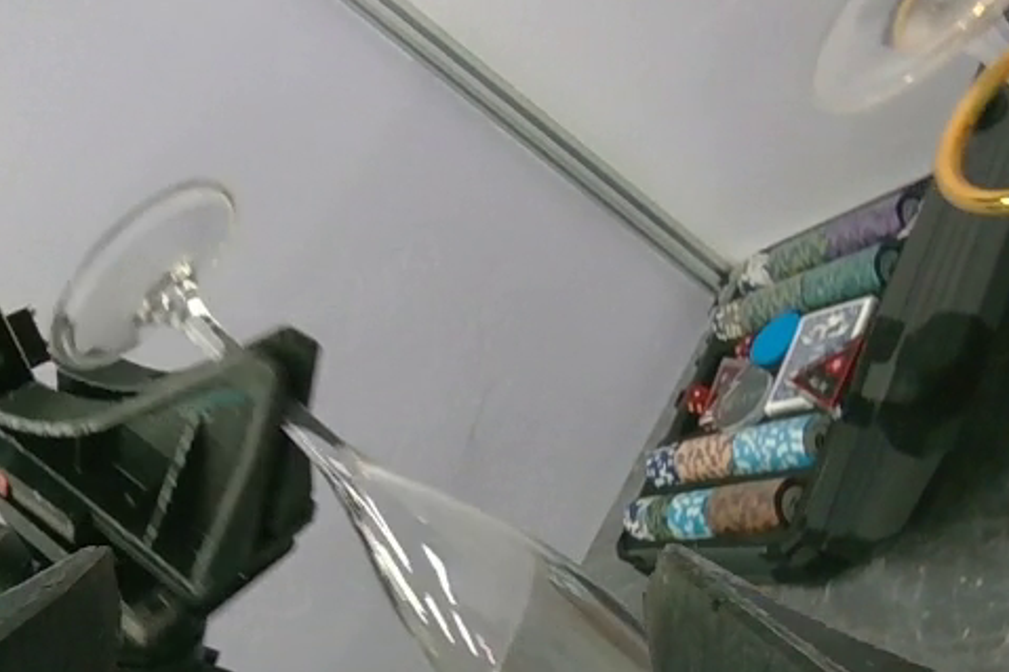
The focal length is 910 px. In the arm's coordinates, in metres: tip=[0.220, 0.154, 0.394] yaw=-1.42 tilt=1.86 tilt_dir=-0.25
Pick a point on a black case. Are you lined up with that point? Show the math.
Black case: at (944, 298)
Spot straight below the gripper: below the image
Gap right in the image ≈ 0.135 m
Gap up in the image ≈ 0.267 m
Image right, in the arm's axes = (cos(yaw), sin(yaw)) = (cos(-1.42), sin(-1.42)) = (0.150, -0.989)
Image up, in the arm's axes = (-sin(yaw), cos(yaw)) = (0.989, 0.150)
Move = gap right × image right + gap up × image up = 0.135 × (0.150, -0.989) + 0.267 × (0.989, 0.150) = (0.284, -0.093) m
Goal = tip + move = (0.220, 0.154) + (0.284, -0.093) = (0.504, 0.061) m
Length of the move = √(0.284² + (-0.093)²) = 0.299 m
Lined up (within 0.02 m)? 0.299 ≥ 0.02, so no
